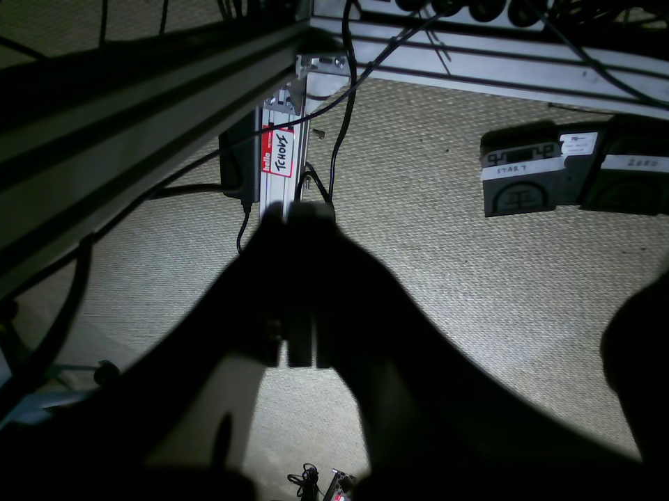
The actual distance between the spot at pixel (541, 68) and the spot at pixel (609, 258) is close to 13.5 inches.
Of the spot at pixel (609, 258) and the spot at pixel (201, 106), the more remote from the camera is the spot at pixel (609, 258).
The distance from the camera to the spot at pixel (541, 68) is 17.0 inches.
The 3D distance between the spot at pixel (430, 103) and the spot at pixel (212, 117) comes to 14.3 inches.
